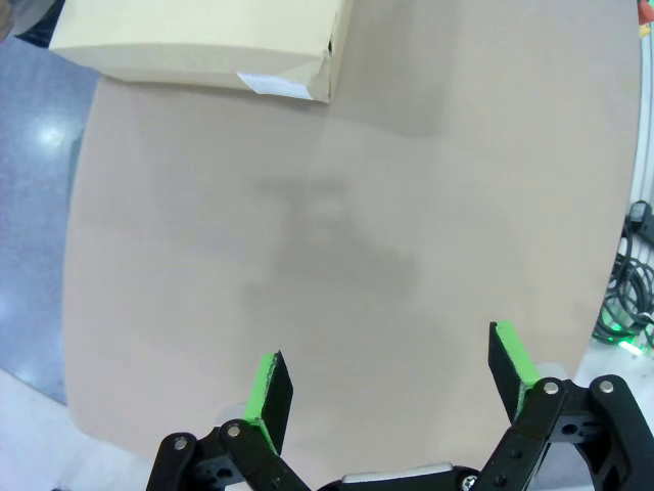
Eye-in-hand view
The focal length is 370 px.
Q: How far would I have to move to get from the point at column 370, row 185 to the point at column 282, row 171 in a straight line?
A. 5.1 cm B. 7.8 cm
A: B.
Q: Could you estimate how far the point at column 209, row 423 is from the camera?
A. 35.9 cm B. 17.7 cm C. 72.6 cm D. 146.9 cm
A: A.
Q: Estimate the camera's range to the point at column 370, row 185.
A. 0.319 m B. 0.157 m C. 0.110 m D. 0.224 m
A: A.
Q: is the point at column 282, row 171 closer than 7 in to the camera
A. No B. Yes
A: A.
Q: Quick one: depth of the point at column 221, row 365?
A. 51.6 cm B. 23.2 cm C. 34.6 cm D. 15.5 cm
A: C.
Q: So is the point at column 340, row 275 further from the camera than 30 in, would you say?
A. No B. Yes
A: A.
